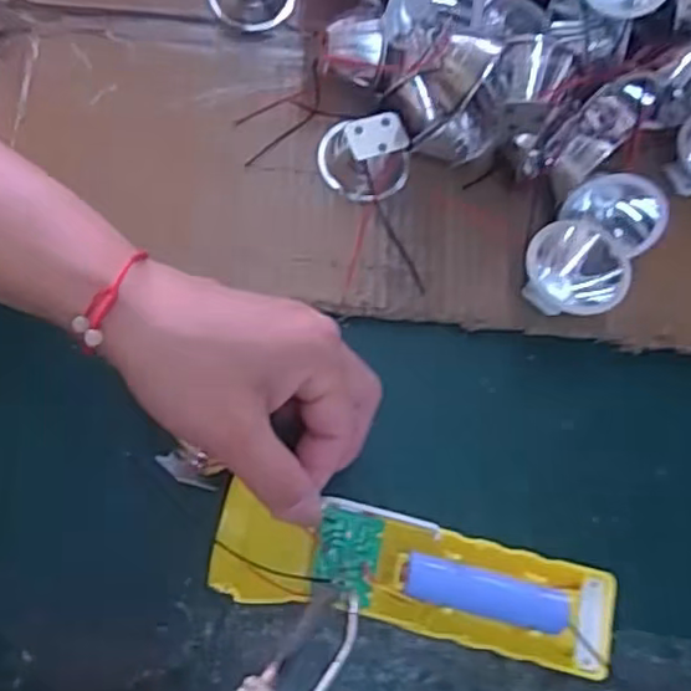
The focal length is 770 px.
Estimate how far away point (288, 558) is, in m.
0.30
